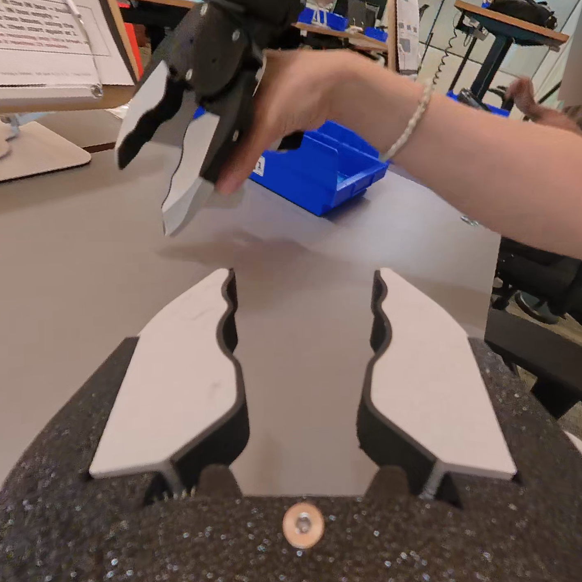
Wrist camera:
Is the point at column 399, row 522 nearer the camera than the point at column 194, row 27, or is it the reverse?
A) the point at column 399, row 522 B) the point at column 194, row 27
A
distance camera the point at column 20, row 116
A) 661 millimeters B) 454 millimeters
B
What's the depth of the point at column 236, row 28 in this frame?
A) 24 millimeters B) 213 millimeters C) 103 millimeters D) 50 millimeters
B
Depth reading at the point at column 108, row 139?
A) 994 millimeters B) 541 millimeters
B
How far are the point at column 20, row 116 and the point at column 56, row 109 from each other?
A) 271 millimeters B) 130 millimeters
B
Distance of the point at column 56, row 109 from the lens?
A) 721 millimeters B) 374 millimeters
B
How far from the point at column 399, row 522 is the point at column 108, row 139?
A) 394 millimeters B) 638 millimeters C) 243 millimeters
B
need distance the point at column 194, row 27 to the point at column 91, row 190
A) 137 millimeters B) 1055 millimeters C) 534 millimeters D) 270 millimeters
D
